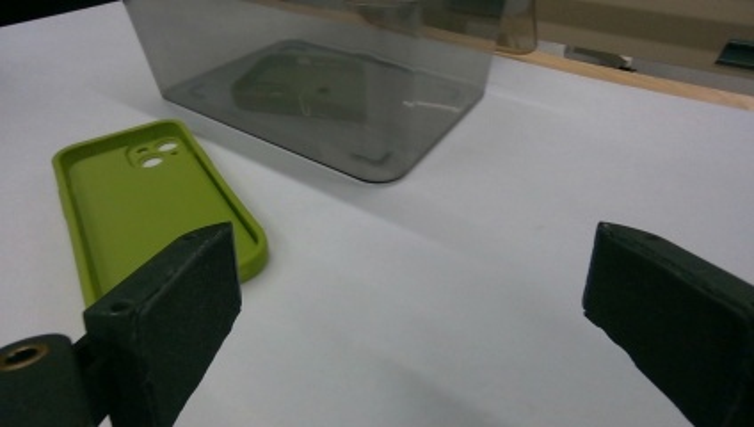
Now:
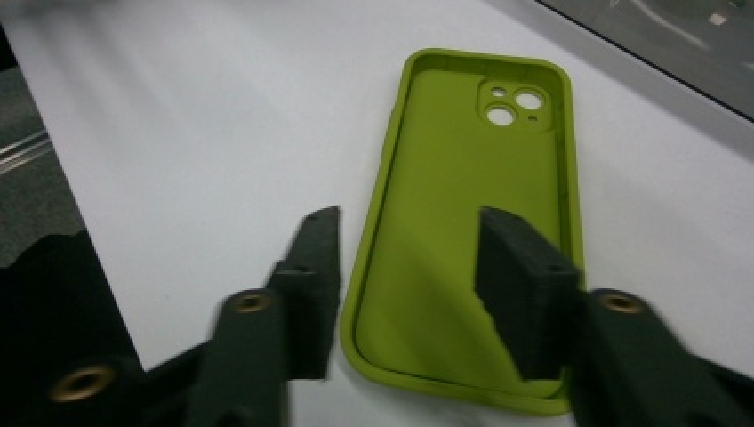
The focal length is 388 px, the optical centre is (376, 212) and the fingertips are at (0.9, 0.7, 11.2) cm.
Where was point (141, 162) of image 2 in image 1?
out of view
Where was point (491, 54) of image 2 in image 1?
[122, 130]
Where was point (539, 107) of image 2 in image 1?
[176, 146]
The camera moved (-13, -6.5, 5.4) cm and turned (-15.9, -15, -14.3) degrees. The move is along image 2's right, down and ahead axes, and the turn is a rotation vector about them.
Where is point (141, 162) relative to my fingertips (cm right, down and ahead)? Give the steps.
Match in image 1: out of view, so can't triangulate
Estimated depth: about 17.4 cm
Right of the camera = (x - centre x) * depth / focal length = (141 - 376) * 17.4 / 388 = -10.5 cm
Down from the camera = (y - centre y) * depth / focal length = (162 - 212) * 17.4 / 388 = -2.2 cm
From the fingertips = (right, down, depth) - fingertips = (-10.5, -2.2, 17.4) - (0.9, 0.7, 11.2) = (-11.4, -2.9, 6.2) cm
Between the fingers? no
